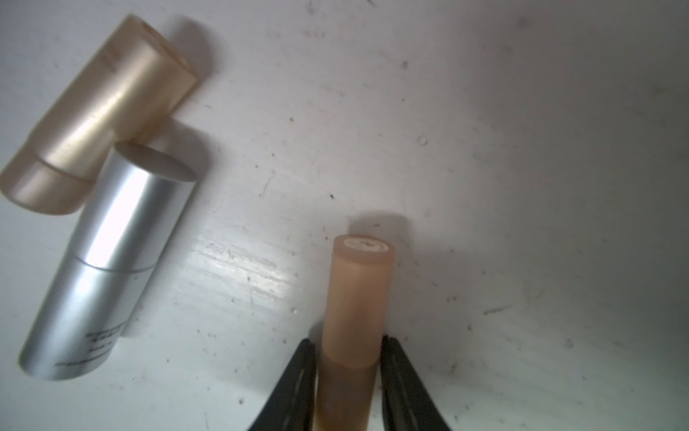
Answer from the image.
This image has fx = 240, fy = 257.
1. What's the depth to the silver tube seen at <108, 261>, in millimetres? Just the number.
74
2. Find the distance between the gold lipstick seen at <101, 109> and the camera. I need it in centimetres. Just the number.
7.0
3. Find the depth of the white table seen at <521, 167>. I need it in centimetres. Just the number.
8.6
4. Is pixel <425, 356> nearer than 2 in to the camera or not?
no
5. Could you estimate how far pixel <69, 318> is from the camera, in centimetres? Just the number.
7.6
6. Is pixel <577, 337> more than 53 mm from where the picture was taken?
yes
